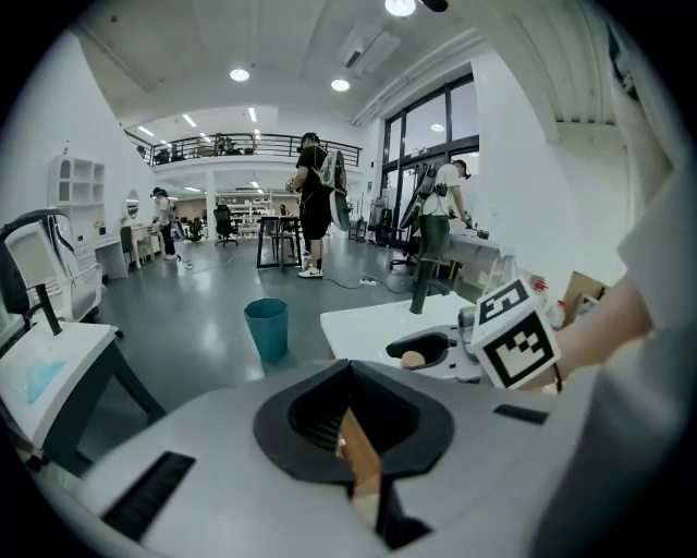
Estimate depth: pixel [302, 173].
1.47 meters
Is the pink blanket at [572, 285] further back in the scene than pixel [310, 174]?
pink blanket not visible
